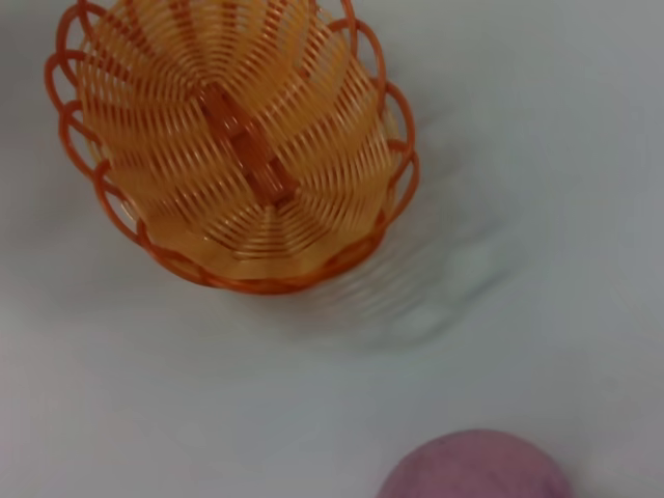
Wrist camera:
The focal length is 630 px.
Give me the range from the camera to the point at (45, 186). I need it in meters. Tell me briefly.

From the lens, the point at (45, 186) is about 0.283 m away.

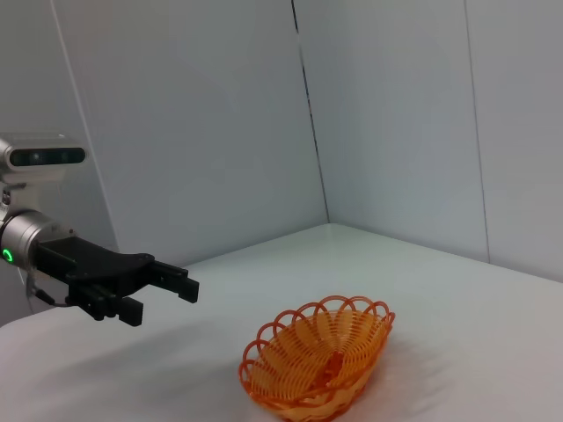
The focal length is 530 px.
Give me the range from the camera to the point at (259, 146). I need it in meters. Tell me briefly.

From the lens, the point at (259, 146) is about 0.966 m away.

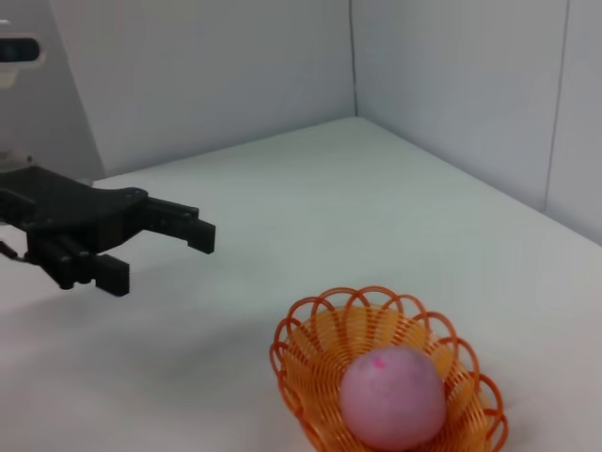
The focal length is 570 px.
Give me the range from the camera to the point at (277, 178). I need it in meters. Tell me briefly.

From the lens, the point at (277, 178) is about 0.733 m away.

